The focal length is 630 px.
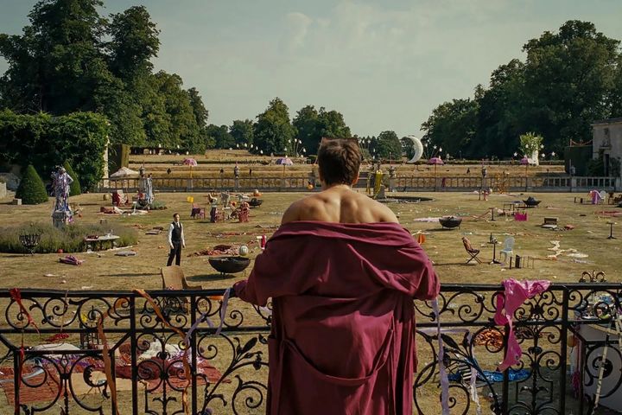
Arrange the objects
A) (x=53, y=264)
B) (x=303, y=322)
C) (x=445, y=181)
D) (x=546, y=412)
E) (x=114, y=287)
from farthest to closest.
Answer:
(x=445, y=181)
(x=53, y=264)
(x=114, y=287)
(x=546, y=412)
(x=303, y=322)

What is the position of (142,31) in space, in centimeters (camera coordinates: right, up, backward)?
(-1643, 1710, -6166)

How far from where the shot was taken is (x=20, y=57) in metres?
61.7

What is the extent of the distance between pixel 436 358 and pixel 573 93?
242 feet

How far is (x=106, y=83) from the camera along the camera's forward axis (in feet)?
196

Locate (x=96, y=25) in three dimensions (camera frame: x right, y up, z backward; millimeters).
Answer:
(-21147, 17913, -62438)

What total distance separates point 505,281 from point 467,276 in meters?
12.6

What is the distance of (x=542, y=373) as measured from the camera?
381 inches

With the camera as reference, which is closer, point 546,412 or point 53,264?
point 546,412

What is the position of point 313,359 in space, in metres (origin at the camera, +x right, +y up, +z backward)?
(0.01, -0.83, -3.48)

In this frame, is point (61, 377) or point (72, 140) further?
point (72, 140)

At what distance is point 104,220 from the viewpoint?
1053 inches

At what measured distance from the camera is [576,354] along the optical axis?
28.8 ft

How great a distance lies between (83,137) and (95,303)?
37.4 metres

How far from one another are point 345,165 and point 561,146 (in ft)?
254

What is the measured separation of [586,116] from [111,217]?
58.8 metres

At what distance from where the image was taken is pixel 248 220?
30.7 metres

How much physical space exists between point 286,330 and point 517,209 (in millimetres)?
33513

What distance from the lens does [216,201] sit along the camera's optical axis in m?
35.3

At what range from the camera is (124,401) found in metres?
8.84

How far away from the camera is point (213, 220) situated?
99.1 ft

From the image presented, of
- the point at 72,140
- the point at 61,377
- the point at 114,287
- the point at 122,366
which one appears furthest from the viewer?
the point at 72,140

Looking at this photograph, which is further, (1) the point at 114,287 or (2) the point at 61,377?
(1) the point at 114,287
